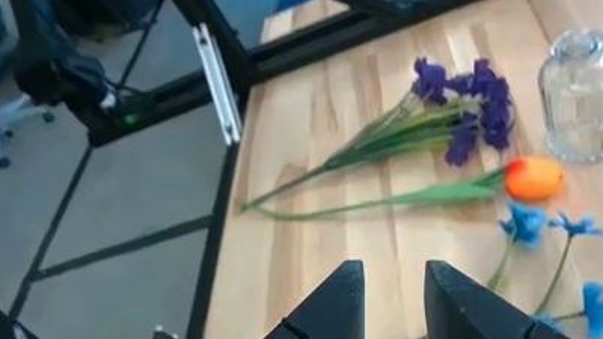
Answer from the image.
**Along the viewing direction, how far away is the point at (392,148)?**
18.3 inches

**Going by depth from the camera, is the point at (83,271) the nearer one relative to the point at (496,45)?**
Nope

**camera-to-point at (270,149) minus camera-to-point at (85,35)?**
-131.8 inches

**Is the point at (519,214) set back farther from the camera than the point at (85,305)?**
Nope

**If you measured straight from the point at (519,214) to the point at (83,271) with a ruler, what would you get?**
84.1 inches

